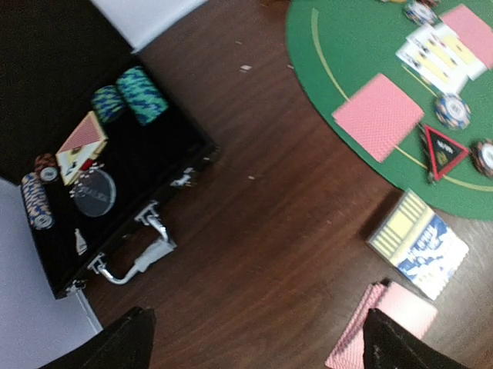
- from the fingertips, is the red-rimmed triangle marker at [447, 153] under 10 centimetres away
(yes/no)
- no
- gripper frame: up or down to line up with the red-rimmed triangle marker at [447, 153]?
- up
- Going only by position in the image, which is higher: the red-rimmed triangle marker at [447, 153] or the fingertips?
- the red-rimmed triangle marker at [447, 153]
